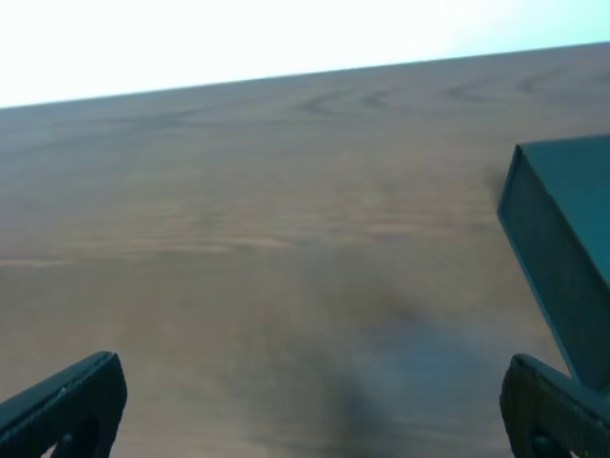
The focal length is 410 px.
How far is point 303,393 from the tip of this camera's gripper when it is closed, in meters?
0.213

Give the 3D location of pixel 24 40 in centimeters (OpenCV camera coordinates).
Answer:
(-41.8, -28.1, 61.5)

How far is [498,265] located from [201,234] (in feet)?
0.908

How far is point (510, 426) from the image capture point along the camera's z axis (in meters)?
0.092

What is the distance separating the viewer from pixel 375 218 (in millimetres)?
400

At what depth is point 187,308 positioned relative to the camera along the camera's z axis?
1.163ft

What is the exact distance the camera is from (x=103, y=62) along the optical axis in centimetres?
63.6

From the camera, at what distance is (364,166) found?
45.9cm

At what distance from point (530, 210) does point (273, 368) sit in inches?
9.03

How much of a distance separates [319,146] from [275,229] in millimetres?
139

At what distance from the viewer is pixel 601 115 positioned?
46.9cm

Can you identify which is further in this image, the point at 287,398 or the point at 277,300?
the point at 277,300

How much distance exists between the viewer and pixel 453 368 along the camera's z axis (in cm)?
29.0

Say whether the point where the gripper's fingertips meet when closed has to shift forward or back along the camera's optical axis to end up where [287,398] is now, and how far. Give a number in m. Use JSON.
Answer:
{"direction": "forward", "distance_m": 0.196}

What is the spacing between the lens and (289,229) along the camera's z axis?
15.95 inches

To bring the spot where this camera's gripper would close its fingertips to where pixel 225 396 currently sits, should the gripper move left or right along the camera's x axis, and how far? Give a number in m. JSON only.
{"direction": "left", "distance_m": 0.057}

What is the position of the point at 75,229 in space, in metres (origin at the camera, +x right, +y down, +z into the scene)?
(-0.247, 0.001, 0.445)

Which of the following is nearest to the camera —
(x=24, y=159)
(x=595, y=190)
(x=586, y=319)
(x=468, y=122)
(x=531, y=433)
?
(x=531, y=433)

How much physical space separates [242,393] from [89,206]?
29.9 centimetres

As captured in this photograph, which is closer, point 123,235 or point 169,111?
point 123,235

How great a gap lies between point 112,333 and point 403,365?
23.8 centimetres

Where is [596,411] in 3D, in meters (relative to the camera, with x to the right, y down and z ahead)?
(0.048, 0.030, 0.066)

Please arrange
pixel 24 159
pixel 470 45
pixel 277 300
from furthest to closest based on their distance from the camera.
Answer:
pixel 470 45 → pixel 24 159 → pixel 277 300

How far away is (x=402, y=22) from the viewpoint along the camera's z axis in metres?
0.590

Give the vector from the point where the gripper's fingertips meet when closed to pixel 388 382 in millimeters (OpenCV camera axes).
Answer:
(58, 74, 194)

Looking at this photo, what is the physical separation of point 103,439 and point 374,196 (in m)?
0.361

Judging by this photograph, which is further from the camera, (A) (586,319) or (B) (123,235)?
(B) (123,235)
